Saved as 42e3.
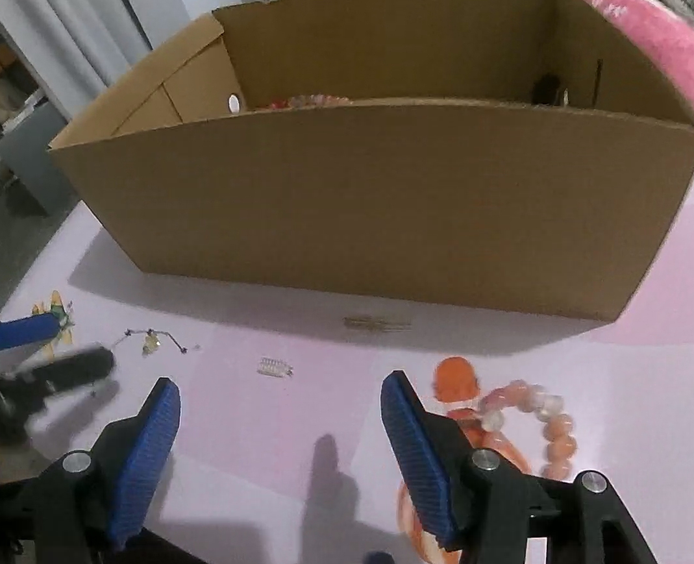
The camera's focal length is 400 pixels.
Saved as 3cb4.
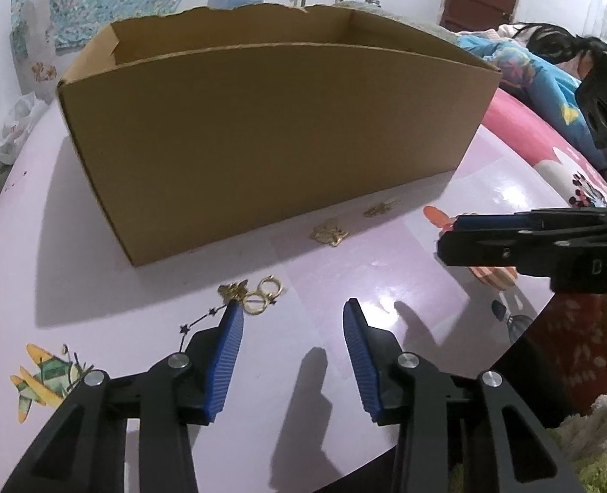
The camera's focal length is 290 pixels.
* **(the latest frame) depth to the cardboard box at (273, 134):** 5.0 inches
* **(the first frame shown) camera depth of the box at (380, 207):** 5.8 inches
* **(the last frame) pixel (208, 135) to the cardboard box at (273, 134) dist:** 1.2 inches
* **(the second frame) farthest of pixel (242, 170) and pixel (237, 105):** pixel (242, 170)
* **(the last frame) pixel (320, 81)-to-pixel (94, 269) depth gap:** 1.2 inches
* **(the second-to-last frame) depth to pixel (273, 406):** 7.0 inches
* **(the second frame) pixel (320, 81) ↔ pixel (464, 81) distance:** 4.7 inches
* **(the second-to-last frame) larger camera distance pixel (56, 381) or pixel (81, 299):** pixel (81, 299)
